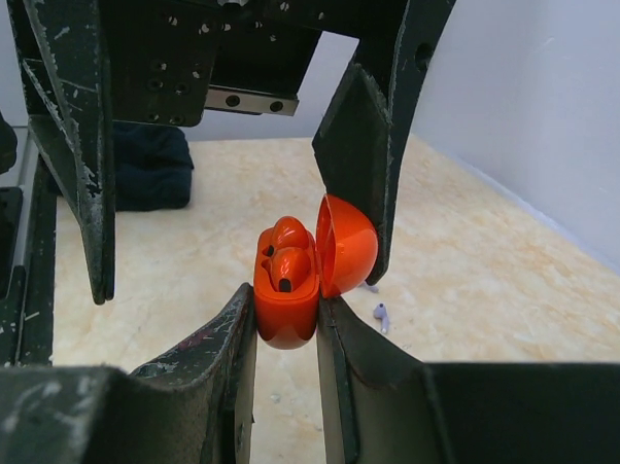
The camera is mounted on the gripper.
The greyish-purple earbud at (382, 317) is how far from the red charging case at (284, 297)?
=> 13.0 inches
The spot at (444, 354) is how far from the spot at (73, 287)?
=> 14.8 inches
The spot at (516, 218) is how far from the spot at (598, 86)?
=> 8.6 inches
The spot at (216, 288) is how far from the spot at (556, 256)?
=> 19.4 inches
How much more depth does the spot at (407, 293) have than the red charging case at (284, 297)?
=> 14.0 inches
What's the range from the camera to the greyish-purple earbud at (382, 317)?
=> 16.8 inches
